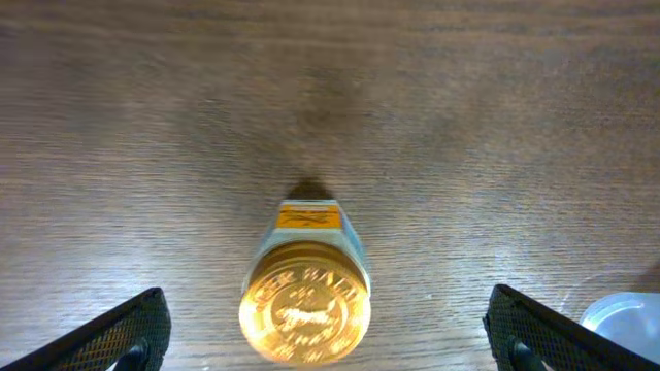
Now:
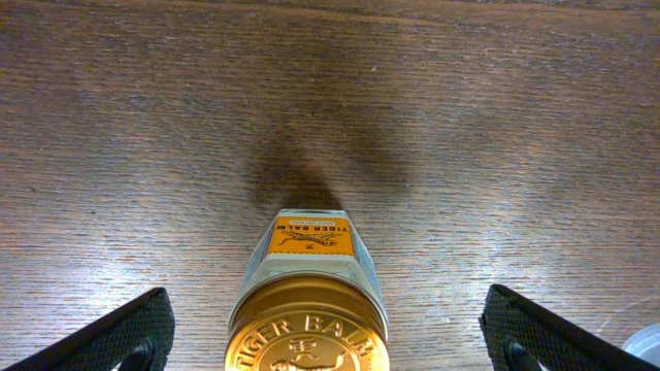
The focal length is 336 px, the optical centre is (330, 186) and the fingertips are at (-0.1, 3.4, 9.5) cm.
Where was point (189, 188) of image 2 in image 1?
[207, 184]
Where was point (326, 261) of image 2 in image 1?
[320, 232]
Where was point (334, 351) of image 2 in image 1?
[326, 297]
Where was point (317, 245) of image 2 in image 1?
[312, 223]
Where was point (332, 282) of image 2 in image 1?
[324, 246]
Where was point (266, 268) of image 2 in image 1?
[273, 238]
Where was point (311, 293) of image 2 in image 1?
[308, 251]
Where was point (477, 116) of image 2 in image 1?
[441, 120]
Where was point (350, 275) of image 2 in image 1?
[339, 244]
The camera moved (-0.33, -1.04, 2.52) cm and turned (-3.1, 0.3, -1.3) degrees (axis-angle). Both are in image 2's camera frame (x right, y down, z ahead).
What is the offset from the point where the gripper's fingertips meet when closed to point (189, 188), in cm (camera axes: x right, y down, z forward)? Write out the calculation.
Match in image 1: (207, 184)
Lens distortion: small
Corrected for the turn = (207, 184) rotated by (3.1, -0.3, 1.3) degrees = (205, 163)
Shift in y = 163 − 188 = -25 px
Pixels from centre = 163 − 186 = -23 px
Depth = (focal length × move down − pixels from centre × move ahead) ÷ shift = (336 × (-1.04) − (-23) × 2.52) ÷ (-25) = (-349.44 − (-57.96)) ÷ (-25) = -291.48 ÷ (-25) = 11.7 cm
Right of the camera = (x − centre x) × depth ÷ focal length = (189 − 330) × 11.7 ÷ 336 = -4.9 cm
Down from the camera = (y − centre y) × depth ÷ focal length = (188 − 186) × 11.7 ÷ 336 = 0.1 cm
Offset = (right, down, depth) − fingertips = (-4.9, 0.1, 11.7) − (-0.1, 3.4, 9.5) = (-4.8, -3.3, 2.2) cm
Between the fingers? no
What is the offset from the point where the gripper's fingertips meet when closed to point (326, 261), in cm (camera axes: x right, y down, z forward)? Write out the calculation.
Match in image 1: (320, 232)
Lens distortion: small
Corrected for the turn = (320, 232) rotated by (3.1, -0.3, 1.3) degrees = (317, 213)
Shift in y = 213 − 261 = -48 px
Pixels from centre = 213 − 186 = 27 px
Depth = (focal length × move down − pixels from centre × move ahead) ÷ shift = (336 × (-1.04) − 27 × 2.52) ÷ (-48) = (-349.44 − 68.04) ÷ (-48) = -417.48 ÷ (-48) = 8.7 cm
Right of the camera = (x − centre x) × depth ÷ focal length = (326 − 330) × 8.7 ÷ 336 = -0.1 cm
Down from the camera = (y − centre y) × depth ÷ focal length = (261 − 186) × 8.7 ÷ 336 = 1.9 cm
Offset = (right, down, depth) − fingertips = (-0.1, 1.9, 8.7) − (-0.1, 3.4, 9.5) = (0.0, -1.5, -0.8) cm
Between the fingers? maybe
